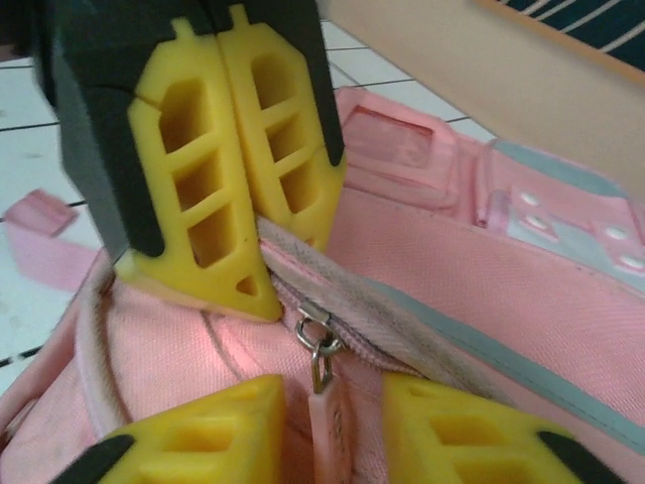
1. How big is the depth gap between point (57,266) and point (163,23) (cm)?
approximately 16.2 centimetres
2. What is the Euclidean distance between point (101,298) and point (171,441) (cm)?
approximately 5.9 centimetres
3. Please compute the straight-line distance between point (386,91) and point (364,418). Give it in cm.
approximately 46.5 centimetres
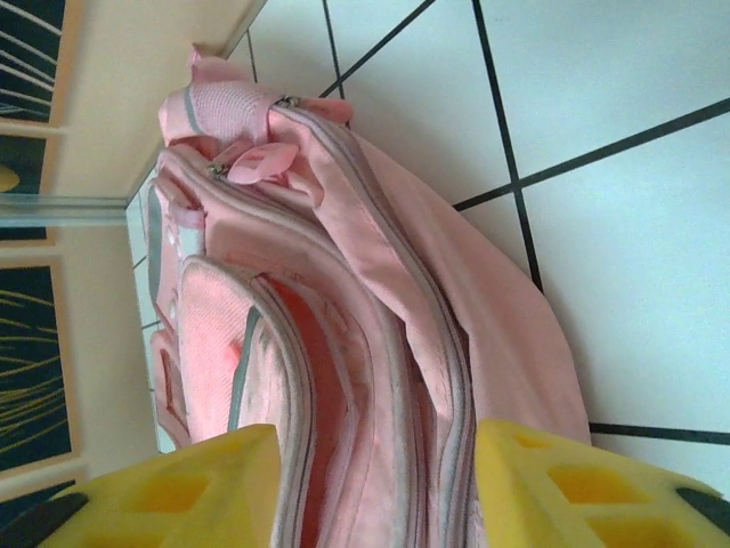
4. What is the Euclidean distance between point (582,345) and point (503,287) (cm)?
approximately 3.7 centimetres
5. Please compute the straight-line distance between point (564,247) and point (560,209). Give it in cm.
approximately 1.5 centimetres
